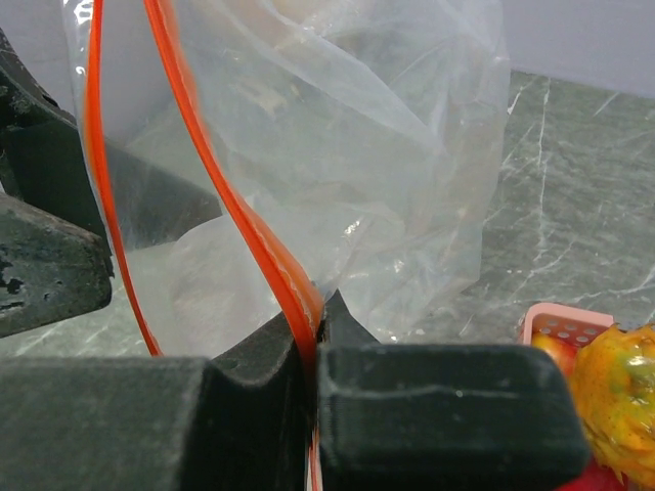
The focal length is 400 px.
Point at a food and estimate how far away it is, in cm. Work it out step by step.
Position in the image: (612, 375)
Edge pixels: (612, 326), (612, 469)
Apparent size = 469 - 326 = 143 px
Actual size ≈ 8.6 cm
Distance = focal length × actual size / apparent size = 400 × 8.6 / 143 = 24.1 cm
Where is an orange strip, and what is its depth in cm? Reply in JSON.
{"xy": [294, 306], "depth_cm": 11.0}
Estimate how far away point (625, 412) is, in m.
0.225
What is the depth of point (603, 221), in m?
0.456
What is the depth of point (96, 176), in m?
0.153
